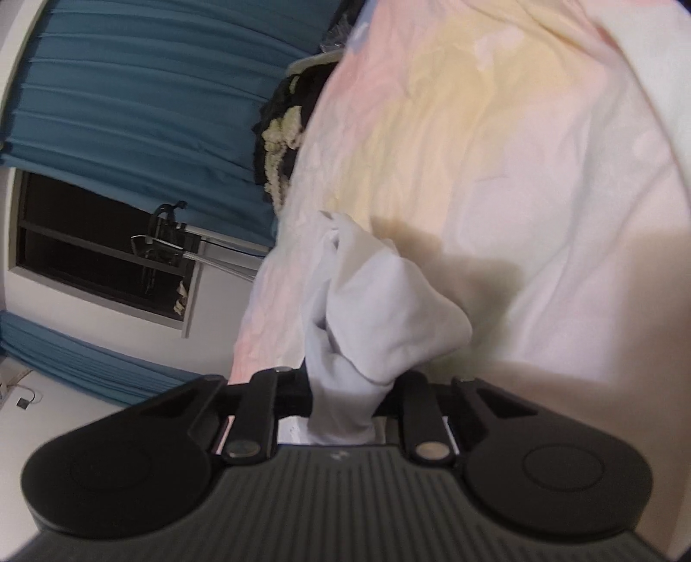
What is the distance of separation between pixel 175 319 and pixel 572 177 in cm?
207.6

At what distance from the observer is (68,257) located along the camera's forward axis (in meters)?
1.53

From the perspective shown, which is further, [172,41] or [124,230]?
[124,230]

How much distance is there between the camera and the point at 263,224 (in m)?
1.60

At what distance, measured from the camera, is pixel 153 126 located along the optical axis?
1295 mm

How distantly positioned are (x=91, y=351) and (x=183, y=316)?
0.71 metres

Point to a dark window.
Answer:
(87, 247)

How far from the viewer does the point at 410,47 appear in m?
0.30

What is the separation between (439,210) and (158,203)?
153.8 cm

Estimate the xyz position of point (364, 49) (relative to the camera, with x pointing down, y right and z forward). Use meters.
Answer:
(-0.396, 0.043, 0.452)

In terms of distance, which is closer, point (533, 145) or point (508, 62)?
point (533, 145)

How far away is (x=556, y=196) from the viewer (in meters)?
0.12

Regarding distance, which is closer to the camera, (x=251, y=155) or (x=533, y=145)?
(x=533, y=145)

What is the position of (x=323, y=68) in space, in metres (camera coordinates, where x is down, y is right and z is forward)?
(-0.811, -0.062, 1.054)

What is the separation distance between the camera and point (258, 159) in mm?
1495

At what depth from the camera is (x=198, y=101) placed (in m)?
1.32

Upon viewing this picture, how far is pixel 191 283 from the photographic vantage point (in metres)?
1.72

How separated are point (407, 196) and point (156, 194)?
60.87 inches
